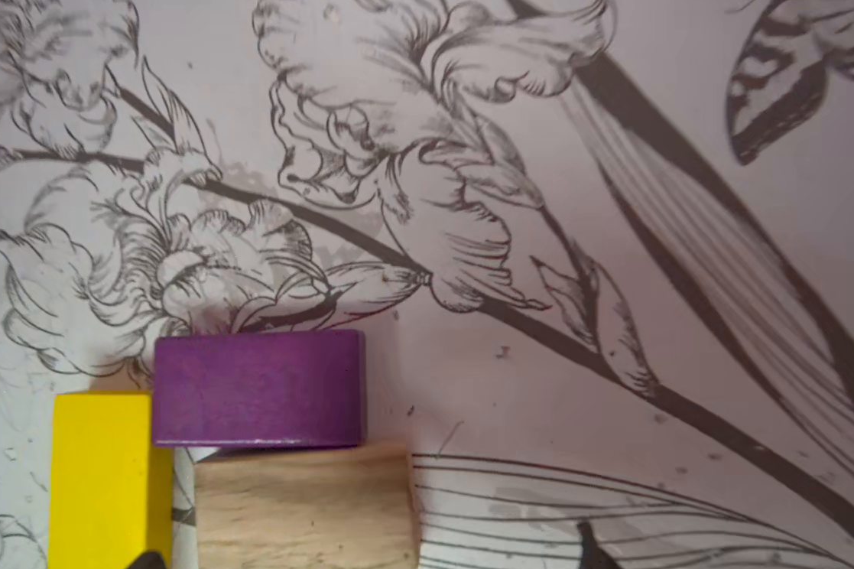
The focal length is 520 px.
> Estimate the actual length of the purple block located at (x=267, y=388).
6.1 centimeters.
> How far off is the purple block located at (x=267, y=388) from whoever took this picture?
14.3 centimeters.
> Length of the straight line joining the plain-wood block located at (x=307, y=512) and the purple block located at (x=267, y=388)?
3.3 centimeters.
